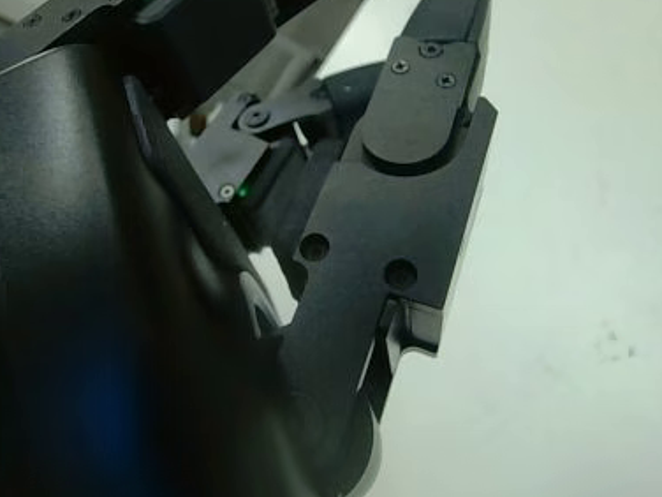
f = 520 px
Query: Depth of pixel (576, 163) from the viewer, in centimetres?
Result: Roughly 27.8 cm from the viewpoint.
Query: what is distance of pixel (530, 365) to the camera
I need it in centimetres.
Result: It's 27.0 cm away.
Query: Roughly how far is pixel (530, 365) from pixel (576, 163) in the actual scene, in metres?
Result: About 0.105 m apart.
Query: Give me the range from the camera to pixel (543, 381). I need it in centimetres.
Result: 26.3 cm.
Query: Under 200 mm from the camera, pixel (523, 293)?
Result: no
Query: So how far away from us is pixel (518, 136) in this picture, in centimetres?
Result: 30.9 cm, roughly.
